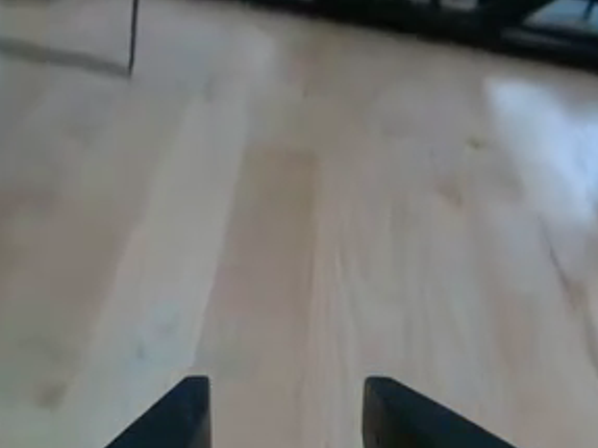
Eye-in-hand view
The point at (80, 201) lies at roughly 14.2 inches from the camera.
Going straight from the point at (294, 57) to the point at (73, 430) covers 17.0 inches.
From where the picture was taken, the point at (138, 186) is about 15.1 inches away.
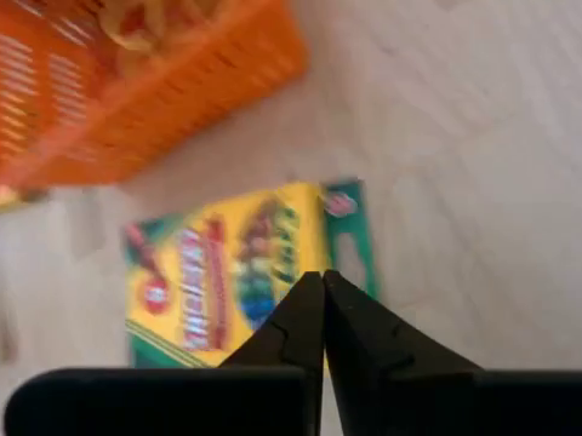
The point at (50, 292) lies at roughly 8.9 inches from the camera.
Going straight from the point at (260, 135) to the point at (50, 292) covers 6.3 inches.
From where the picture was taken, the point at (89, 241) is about 8.5 inches away.
